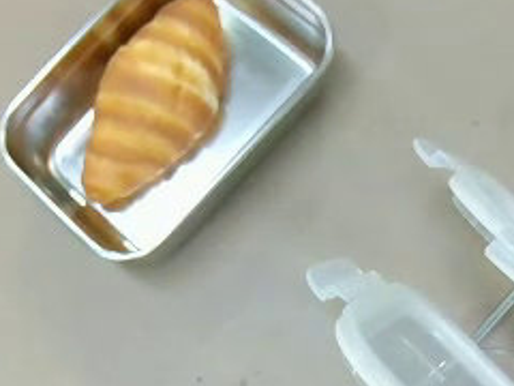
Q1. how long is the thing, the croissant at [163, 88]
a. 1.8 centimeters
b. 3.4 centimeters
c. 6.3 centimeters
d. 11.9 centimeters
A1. d.

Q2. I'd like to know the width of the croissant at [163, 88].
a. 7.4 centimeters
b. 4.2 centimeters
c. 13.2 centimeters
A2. a.

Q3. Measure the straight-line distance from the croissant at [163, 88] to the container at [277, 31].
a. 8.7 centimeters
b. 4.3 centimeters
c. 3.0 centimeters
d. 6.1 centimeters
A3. a.

